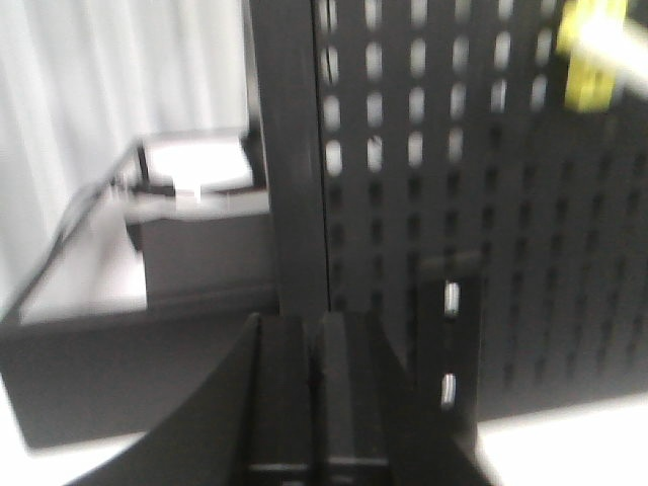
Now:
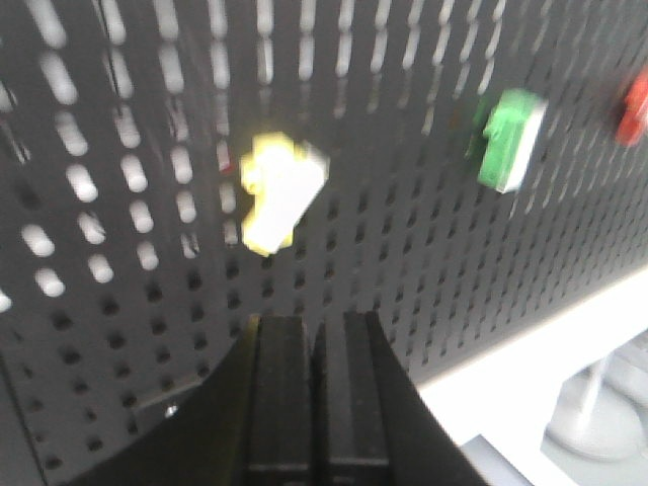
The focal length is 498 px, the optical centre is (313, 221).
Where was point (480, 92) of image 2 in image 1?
out of view
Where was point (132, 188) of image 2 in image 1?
[456, 26]
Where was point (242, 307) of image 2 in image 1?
[537, 188]
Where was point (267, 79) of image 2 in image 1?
out of view
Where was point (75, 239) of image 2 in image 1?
[400, 72]
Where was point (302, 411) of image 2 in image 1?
on the gripper
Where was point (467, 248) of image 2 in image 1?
out of view
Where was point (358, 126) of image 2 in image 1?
out of view
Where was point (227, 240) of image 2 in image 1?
[533, 105]
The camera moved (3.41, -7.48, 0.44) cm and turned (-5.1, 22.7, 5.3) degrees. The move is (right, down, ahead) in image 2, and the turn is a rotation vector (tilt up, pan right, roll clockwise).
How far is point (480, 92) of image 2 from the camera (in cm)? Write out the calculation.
In image 1: out of view, so can't triangulate
Estimated depth ~ 23.6 cm
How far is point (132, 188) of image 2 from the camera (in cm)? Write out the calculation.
In image 1: (456, 26)
Lens distortion: small
Corrected for the turn = (456, 26) rotated by (5.1, -22.7, -5.3) degrees = (236, -25)
Shift in y = -25 - 188 = -213 px
Pixels from centre = -25 - 221 = -246 px
Depth = (focal length * move down - pixels from centre * move ahead) / shift = (498 * (-7.48) - (-246) * 0.44) / (-213) = (-3725.04 - (-108.24)) / (-213) = -3616.8 / (-213) = 17.0 cm
